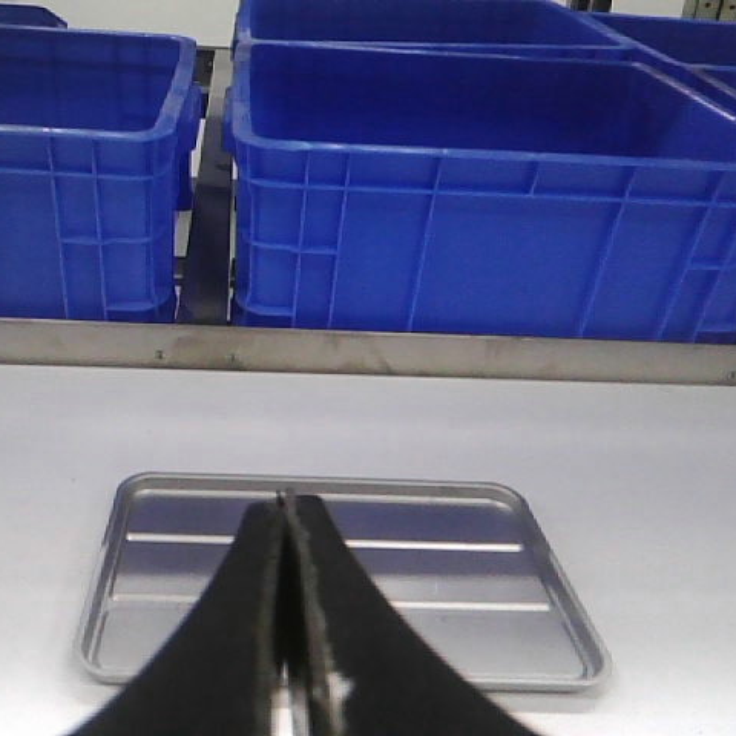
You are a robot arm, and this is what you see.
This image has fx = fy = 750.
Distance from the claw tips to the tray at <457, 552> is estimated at 0.318 m.
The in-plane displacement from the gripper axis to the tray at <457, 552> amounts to 0.096 m to the right and 0.175 m down.
